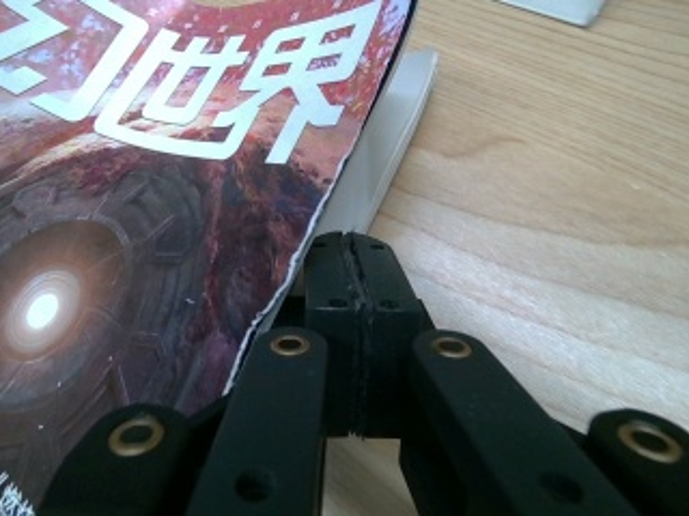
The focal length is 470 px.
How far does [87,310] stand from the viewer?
8.9cm

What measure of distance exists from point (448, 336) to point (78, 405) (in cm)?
6.7

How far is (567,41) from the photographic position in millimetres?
141

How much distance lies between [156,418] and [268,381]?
1.5cm

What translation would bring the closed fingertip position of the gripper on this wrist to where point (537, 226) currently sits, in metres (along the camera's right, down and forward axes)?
(0.048, -0.014, 0.006)

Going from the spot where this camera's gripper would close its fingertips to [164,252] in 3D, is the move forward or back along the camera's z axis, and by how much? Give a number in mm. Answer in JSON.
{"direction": "back", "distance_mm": 21}

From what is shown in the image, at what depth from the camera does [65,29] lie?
0.420 ft

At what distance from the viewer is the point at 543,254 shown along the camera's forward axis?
0.12m

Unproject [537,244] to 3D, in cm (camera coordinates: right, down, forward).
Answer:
(4.6, -0.3, 11.7)

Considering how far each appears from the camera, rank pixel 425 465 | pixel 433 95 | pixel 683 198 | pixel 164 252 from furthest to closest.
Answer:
1. pixel 433 95
2. pixel 683 198
3. pixel 164 252
4. pixel 425 465

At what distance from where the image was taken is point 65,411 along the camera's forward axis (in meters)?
0.08

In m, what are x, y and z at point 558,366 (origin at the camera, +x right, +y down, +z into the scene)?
(0.046, 0.023, 0.105)

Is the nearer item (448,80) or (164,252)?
(164,252)

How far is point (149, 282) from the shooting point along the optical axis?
0.293 ft

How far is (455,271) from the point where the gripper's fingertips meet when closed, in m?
0.03

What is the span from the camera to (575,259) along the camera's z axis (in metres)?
0.11

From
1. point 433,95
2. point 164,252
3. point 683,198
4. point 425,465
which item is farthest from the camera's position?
point 433,95

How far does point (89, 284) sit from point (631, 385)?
11.4cm

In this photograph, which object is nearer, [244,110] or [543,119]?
[244,110]

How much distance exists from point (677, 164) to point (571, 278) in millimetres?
41

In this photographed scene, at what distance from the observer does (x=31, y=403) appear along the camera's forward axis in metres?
0.08

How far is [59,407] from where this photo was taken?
0.08m

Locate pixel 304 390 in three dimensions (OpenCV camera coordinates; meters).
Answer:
(-0.005, 0.017, 0.060)

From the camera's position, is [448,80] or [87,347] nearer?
[87,347]

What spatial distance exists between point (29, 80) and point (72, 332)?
7.9 centimetres

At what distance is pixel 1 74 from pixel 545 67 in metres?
0.15

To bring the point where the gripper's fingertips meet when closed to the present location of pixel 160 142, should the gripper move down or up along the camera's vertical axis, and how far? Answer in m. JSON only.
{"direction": "up", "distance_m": 0.034}
